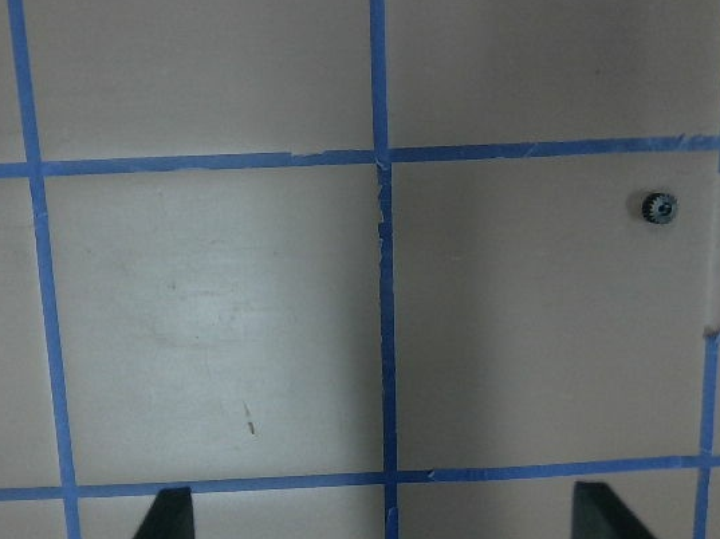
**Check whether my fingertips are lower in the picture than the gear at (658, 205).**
Yes.

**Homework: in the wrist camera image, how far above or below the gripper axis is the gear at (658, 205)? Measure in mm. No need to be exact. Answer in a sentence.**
You need 74 millimeters up.

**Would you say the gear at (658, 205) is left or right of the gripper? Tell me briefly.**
My answer: right.

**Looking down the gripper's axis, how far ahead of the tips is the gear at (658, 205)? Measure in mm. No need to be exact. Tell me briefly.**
About 285 millimeters.

